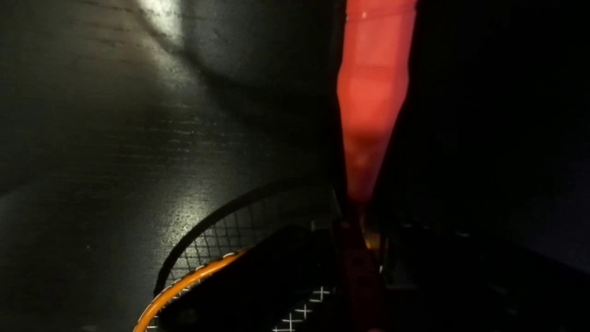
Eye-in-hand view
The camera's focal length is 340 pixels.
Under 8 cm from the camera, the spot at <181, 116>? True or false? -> false
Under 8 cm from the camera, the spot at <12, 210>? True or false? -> false
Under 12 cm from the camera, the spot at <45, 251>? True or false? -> false
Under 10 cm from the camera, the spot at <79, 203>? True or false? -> false
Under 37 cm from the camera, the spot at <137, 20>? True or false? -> true
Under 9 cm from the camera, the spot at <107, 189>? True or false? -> false
